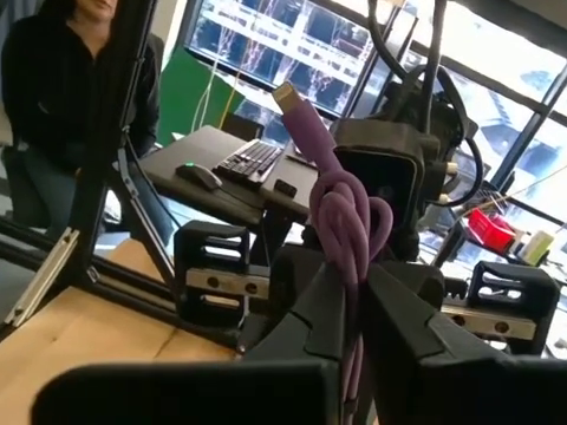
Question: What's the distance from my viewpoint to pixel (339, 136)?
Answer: Close to 18.4 cm.

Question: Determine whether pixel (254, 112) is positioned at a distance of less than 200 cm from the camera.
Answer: No.

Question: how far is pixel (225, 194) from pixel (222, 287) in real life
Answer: About 86.4 cm apart.

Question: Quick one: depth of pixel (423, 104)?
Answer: About 21.4 cm.

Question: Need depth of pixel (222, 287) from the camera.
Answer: I'd say 19.5 cm.

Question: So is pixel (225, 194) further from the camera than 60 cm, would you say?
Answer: Yes.

